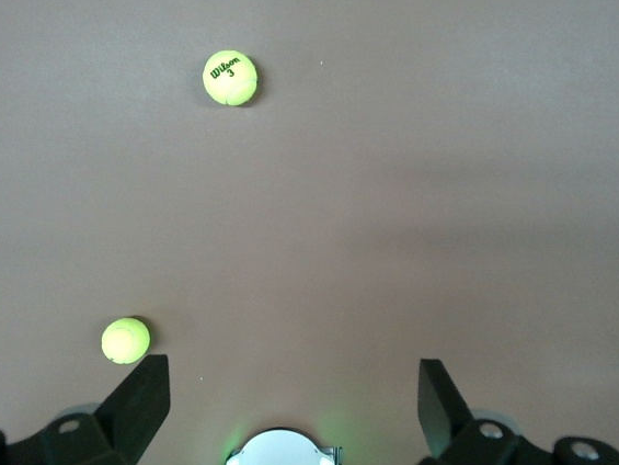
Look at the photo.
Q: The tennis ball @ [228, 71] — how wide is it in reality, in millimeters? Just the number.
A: 67
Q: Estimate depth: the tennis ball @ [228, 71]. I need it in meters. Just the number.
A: 0.525
